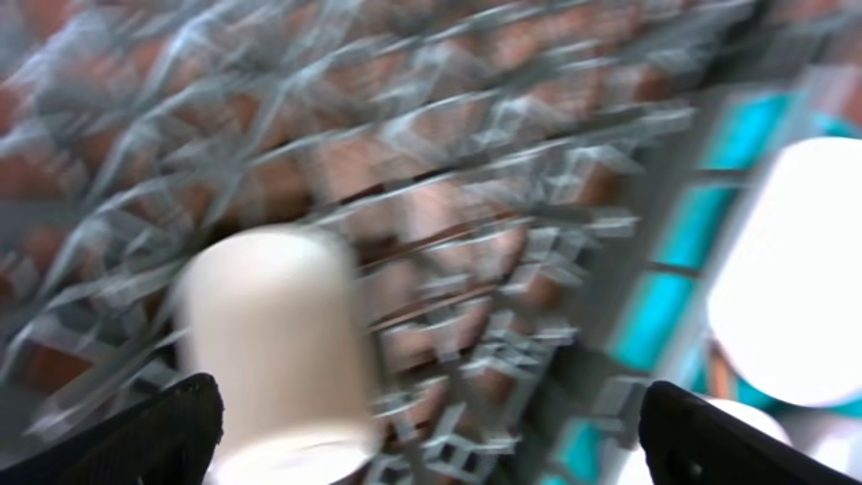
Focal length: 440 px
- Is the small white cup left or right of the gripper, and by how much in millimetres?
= 52 to the left
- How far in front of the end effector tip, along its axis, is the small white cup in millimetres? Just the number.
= 45
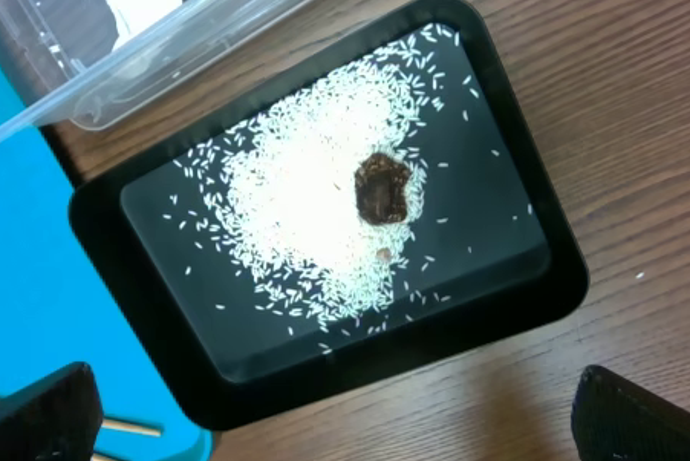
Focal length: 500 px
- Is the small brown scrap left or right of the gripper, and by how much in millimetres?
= 28 to the right
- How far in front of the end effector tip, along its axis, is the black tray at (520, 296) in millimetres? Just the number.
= 189
